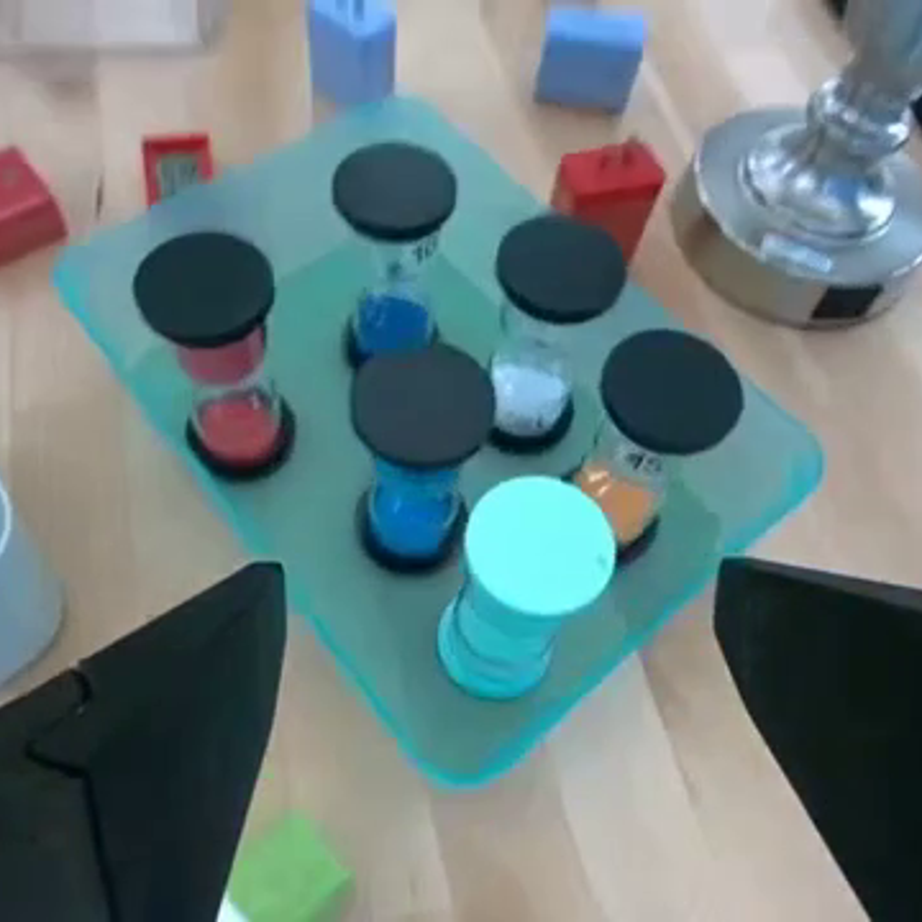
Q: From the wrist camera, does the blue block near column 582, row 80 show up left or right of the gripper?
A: right
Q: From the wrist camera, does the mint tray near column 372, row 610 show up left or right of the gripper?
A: left
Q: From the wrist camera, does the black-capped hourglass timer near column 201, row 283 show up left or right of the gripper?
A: left
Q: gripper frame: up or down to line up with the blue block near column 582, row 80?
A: up
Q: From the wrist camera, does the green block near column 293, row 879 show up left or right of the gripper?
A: left
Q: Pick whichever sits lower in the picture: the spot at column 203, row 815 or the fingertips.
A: the spot at column 203, row 815
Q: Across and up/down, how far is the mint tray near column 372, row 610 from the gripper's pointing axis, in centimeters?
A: left: 3.6 centimeters; down: 11.7 centimeters
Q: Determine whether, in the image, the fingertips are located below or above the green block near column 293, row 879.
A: above
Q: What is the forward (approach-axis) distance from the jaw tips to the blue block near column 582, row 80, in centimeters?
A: 42.5 centimeters
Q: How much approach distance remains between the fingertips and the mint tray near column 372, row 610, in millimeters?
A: 193 millimeters
